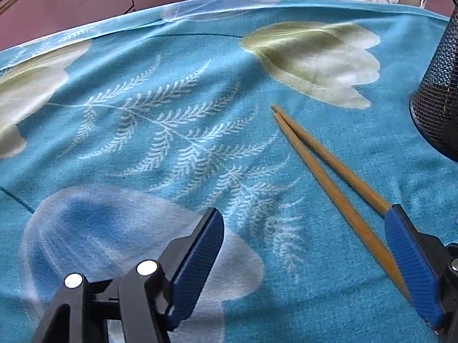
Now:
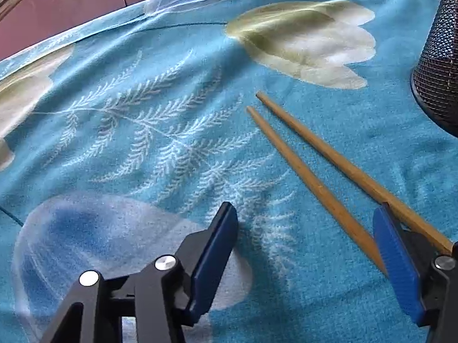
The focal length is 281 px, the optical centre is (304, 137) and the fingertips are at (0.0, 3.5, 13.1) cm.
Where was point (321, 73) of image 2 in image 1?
[329, 92]
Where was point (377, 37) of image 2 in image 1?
[381, 61]
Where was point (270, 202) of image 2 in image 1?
[281, 206]
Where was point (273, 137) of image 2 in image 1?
[287, 147]
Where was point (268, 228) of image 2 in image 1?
[279, 228]
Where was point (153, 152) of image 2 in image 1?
[173, 153]
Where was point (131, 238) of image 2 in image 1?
[150, 231]
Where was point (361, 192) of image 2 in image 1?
[362, 201]
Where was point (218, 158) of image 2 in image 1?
[235, 163]
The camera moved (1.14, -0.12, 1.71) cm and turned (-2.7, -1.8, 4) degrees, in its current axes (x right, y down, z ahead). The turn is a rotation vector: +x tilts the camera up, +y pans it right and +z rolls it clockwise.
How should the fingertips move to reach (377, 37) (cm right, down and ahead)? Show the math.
Same point in image 1: (381, 61)
Lens distortion: small
Corrected for the turn = (381, 61) rotated by (2.7, 1.8, -4) degrees = (386, 40)
Parallax in x = 386 − 377 = 9 px, too small to triangulate
Depth ≈ 22.3 cm
Right of the camera ≈ 6.2 cm
Down from the camera ≈ -8.6 cm
From the fingertips = (right, down, depth) − fingertips = (6.2, -8.6, 22.3) − (0.0, 3.5, 13.1) = (6.2, -12.1, 9.2) cm
Is that point where the fingertips would close? no
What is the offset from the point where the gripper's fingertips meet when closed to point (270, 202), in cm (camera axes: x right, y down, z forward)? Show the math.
Same point in image 1: (281, 206)
Lens distortion: small
Corrected for the turn = (281, 206) rotated by (2.7, 1.8, -4) degrees = (294, 193)
Parallax in x = 294 − 270 = 24 px
Pixels from centre = 294 − 304 = -10 px
Depth = (focal length × move right − pixels from centre × move ahead) / parallax = (281 × 1.14 − (-10) × 1.71) / 24 = (320.34 − (-17.1)) / 24 = 337.44 / 24 = 14.1 cm
Right of the camera = (x − centre x) × depth / focal length = (270 − 304) × 14.1 / 281 = -1.7 cm
Down from the camera = (y − centre y) × depth / focal length = (202 − 137) × 14.1 / 281 = 3.3 cm
From the fingertips = (right, down, depth) − fingertips = (-1.7, 3.3, 14.1) − (0.0, 3.5, 13.1) = (-1.7, -0.2, 1.0) cm
Is that point where the fingertips would close? maybe
